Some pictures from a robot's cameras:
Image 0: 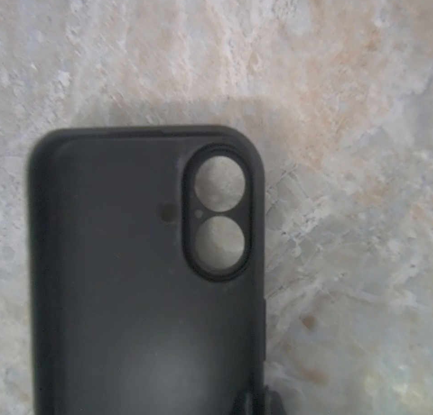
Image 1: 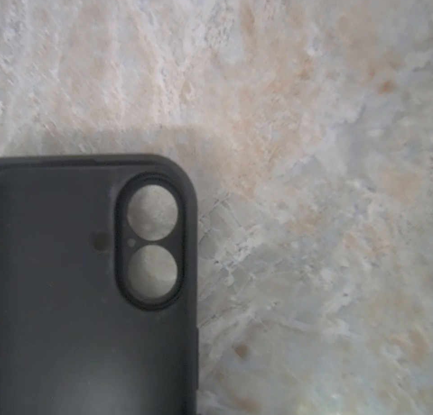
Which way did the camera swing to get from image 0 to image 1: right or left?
Right
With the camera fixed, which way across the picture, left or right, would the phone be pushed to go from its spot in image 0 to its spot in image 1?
Left
